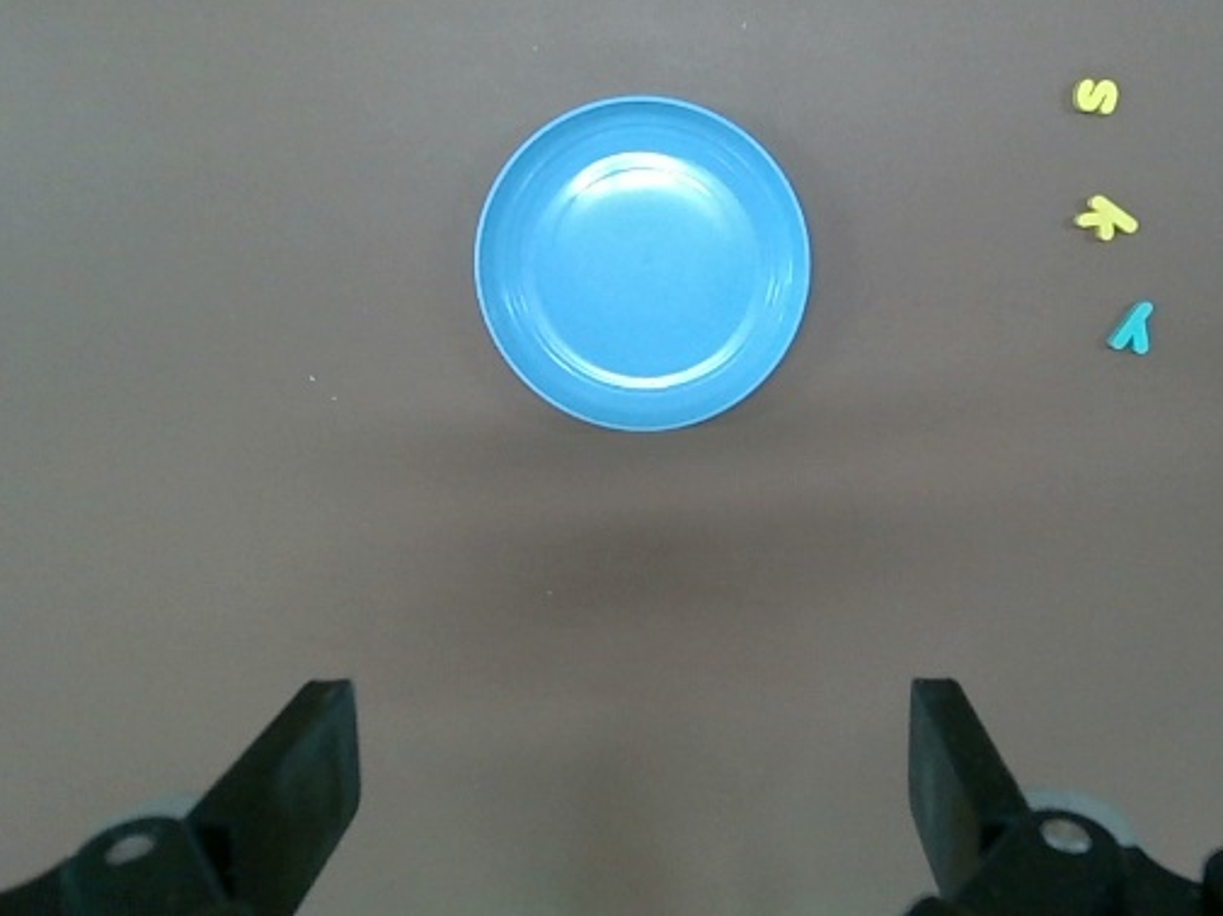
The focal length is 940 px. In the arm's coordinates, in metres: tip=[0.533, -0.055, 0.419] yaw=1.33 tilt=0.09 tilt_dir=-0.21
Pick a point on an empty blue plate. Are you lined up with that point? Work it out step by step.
Empty blue plate: pixel (642, 262)
Going straight down, the gripper lands at: (676, 326)
Gap right in the image ≈ -0.019 m
Gap up in the image ≈ 0.040 m
Image right, in the arm's axes = (cos(yaw), sin(yaw)) = (cos(1.33), sin(1.33)) = (0.238, 0.971)
Image up, in the arm's axes = (-sin(yaw), cos(yaw)) = (-0.971, 0.238)
Move = gap right × image right + gap up × image up = -0.019 × (0.238, 0.971) + 0.040 × (-0.971, 0.238) = (-0.043, -0.009) m
Goal = tip + move = (0.533, -0.055) + (-0.043, -0.009) = (0.490, -0.064) m
Length of the move = √((-0.043)² + (-0.009)²) = 0.044 m
Lined up (within 0.02 m)? 0.044 ≥ 0.02, so no
